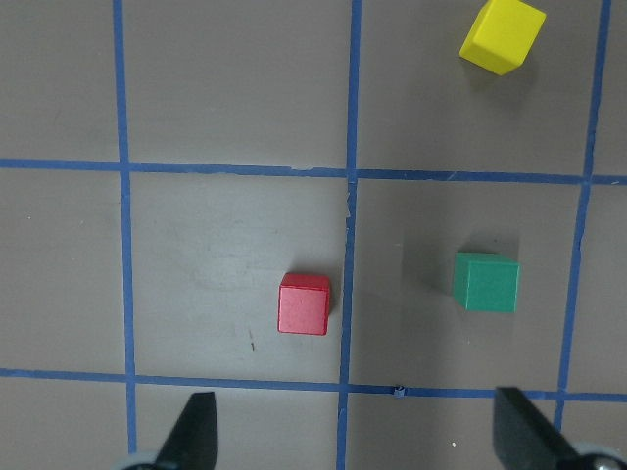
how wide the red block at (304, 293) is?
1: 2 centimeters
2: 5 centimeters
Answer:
2
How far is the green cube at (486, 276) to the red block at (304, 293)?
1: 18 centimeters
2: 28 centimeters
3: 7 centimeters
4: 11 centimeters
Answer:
1
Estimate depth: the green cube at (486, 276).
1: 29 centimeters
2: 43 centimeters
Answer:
2
